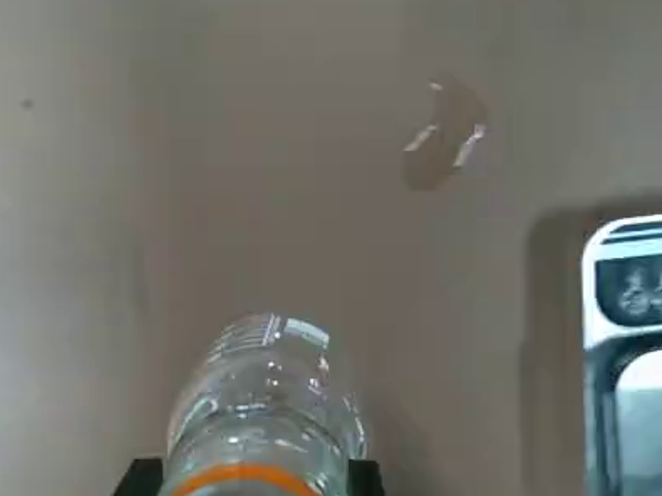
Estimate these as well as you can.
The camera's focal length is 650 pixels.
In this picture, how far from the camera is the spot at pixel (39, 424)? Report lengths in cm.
around 30.0 centimeters
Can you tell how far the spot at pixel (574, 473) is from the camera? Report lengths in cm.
around 33.1 centimeters
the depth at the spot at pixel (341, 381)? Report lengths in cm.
around 31.2 centimeters
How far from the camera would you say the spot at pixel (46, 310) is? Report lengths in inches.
around 11.6 inches
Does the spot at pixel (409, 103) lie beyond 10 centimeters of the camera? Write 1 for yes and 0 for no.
1
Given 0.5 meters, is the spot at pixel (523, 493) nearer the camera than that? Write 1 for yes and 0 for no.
1
